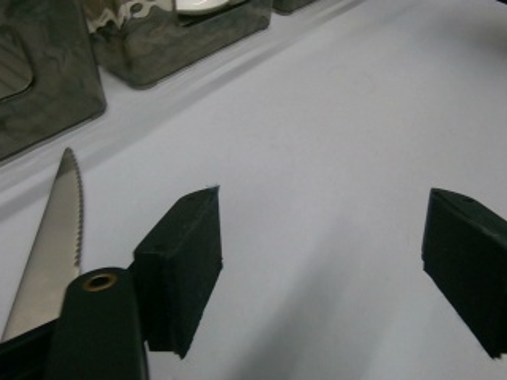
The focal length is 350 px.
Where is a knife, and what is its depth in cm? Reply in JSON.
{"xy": [51, 268], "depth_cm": 14.1}
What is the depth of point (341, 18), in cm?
35.0
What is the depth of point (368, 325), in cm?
15.5
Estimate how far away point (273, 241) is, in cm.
17.3
